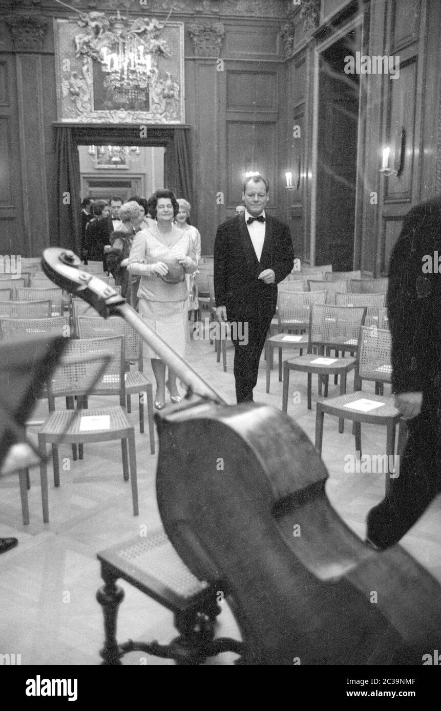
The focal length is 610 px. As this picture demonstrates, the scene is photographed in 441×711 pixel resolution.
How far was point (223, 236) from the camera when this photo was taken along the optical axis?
3.90 m

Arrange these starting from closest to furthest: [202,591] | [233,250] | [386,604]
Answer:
[386,604], [202,591], [233,250]

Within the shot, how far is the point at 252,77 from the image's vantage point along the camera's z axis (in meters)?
11.2

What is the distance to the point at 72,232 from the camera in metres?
11.2

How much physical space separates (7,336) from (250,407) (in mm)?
3202

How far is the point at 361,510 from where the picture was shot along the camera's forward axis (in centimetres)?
320

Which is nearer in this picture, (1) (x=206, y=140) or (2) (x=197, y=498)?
(2) (x=197, y=498)

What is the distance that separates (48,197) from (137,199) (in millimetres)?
4492

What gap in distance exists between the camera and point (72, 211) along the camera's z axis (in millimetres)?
11141

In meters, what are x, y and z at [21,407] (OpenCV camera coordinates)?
(-1.02, 0.27, 3.11)

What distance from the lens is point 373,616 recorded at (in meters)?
1.14

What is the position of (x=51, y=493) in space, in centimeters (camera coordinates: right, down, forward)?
(-96, 79, 347)

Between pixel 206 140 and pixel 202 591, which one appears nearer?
pixel 202 591

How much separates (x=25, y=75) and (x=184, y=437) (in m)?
11.1

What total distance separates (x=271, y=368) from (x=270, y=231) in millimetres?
1910

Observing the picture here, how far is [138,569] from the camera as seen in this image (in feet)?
5.17

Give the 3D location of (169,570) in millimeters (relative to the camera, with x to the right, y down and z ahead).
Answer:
(-131, 550, 1557)

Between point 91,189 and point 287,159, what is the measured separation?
7.35 meters

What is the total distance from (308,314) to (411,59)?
3021 mm

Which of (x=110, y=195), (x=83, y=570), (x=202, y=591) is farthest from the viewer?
(x=110, y=195)

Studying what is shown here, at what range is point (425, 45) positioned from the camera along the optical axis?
240 inches

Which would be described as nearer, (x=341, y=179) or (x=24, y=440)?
(x=24, y=440)

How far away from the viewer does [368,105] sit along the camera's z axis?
7.44 metres
